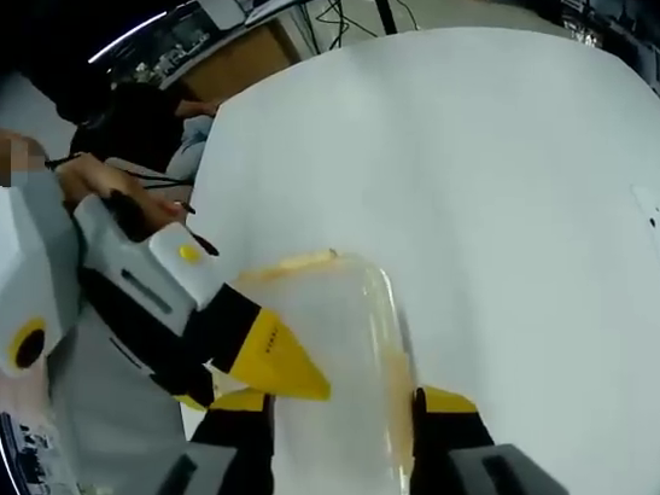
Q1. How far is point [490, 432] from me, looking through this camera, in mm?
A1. 118 mm.

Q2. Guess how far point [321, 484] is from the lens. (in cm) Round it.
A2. 14 cm.

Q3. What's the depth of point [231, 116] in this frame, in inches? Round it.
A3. 16 in.

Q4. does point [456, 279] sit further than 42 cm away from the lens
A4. No.

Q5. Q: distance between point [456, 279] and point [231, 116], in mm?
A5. 460 mm.

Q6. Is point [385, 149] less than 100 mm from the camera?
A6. No.

